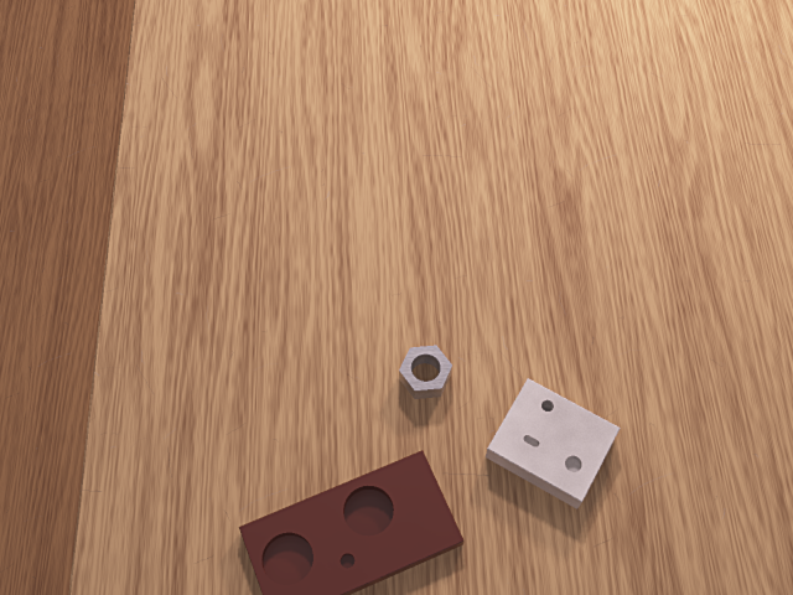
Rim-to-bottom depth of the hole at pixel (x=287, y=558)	8 millimeters
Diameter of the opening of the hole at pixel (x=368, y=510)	33 millimeters
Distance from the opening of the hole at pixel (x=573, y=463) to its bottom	5 millimeters
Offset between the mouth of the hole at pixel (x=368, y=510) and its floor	9 millimeters
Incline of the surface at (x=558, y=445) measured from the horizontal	0°
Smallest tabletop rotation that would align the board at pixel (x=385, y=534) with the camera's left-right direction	23°
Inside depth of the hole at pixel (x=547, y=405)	15 millimeters
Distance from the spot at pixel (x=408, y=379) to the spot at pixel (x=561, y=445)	112 millimeters
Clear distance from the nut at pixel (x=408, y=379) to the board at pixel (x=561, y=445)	47 millimeters
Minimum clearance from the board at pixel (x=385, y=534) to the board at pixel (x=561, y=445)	38 millimeters
